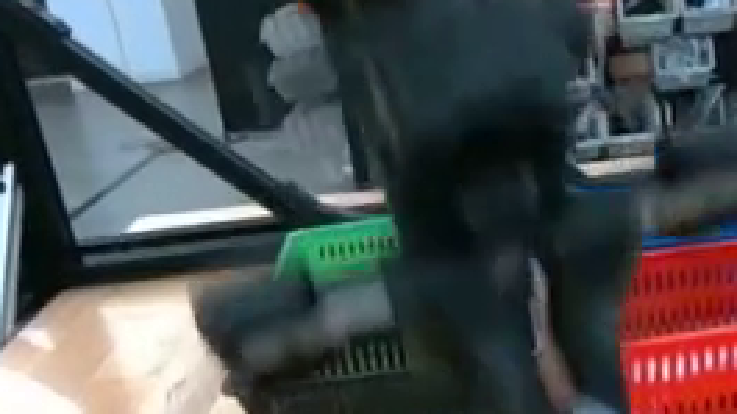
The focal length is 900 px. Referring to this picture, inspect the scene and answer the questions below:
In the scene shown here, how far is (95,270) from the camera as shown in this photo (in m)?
0.783

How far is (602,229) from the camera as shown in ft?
0.871

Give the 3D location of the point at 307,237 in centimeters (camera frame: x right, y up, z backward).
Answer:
(-3.8, -2.1, -62.0)

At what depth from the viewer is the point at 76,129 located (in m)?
4.669

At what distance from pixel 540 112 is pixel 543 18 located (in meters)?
0.028

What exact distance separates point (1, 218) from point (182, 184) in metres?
2.995

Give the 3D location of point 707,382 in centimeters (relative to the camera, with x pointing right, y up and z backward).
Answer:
(16.2, -8.3, -40.6)

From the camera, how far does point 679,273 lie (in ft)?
1.623

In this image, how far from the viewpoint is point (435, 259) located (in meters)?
0.267

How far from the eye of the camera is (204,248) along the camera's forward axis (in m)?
0.771

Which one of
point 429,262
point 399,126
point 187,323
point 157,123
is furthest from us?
point 157,123

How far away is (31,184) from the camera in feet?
2.502

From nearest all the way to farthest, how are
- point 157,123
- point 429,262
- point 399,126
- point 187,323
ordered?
point 399,126 < point 429,262 < point 187,323 < point 157,123

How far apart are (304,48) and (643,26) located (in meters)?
1.095

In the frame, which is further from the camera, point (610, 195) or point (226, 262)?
point (226, 262)

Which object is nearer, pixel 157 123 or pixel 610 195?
pixel 610 195

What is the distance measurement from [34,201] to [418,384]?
0.447 meters

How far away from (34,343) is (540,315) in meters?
0.511

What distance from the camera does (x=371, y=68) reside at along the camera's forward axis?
0.864 feet

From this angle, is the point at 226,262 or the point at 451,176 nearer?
the point at 451,176

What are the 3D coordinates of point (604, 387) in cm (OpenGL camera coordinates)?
(7.0, -5.3, -25.7)

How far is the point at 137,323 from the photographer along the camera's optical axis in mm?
688

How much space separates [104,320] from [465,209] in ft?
1.640
